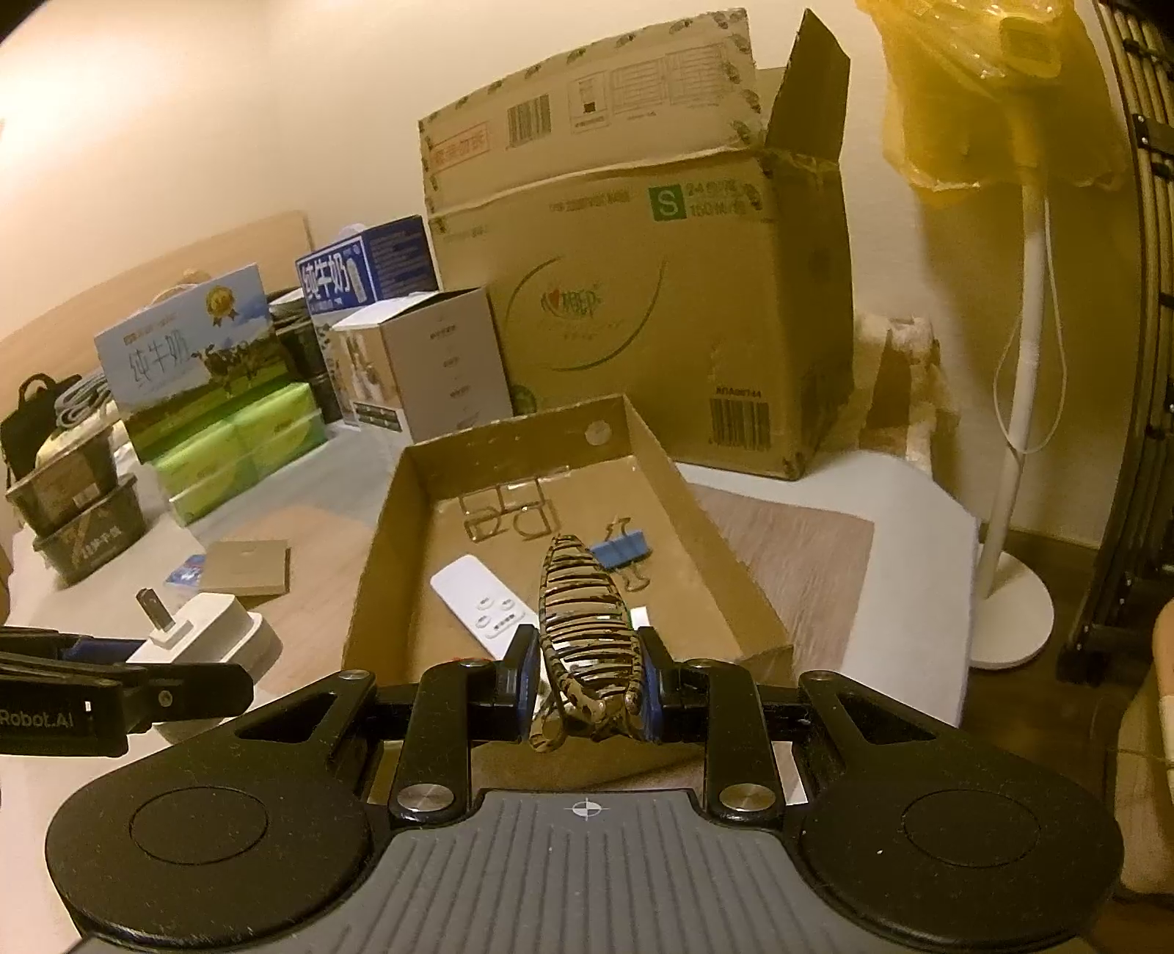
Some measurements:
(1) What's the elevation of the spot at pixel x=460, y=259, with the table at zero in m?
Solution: 0.207
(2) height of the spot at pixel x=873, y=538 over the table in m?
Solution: 0.000
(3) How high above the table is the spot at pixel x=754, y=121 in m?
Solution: 0.292
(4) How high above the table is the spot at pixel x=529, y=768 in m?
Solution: 0.033
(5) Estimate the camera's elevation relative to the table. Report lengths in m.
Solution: 0.247
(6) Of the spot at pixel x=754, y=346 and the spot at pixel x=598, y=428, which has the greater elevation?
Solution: spot at pixel x=754, y=346
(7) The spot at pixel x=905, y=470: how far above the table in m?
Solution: 0.000
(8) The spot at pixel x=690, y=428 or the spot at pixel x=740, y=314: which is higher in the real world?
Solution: spot at pixel x=740, y=314
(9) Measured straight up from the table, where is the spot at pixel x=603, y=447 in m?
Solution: 0.016
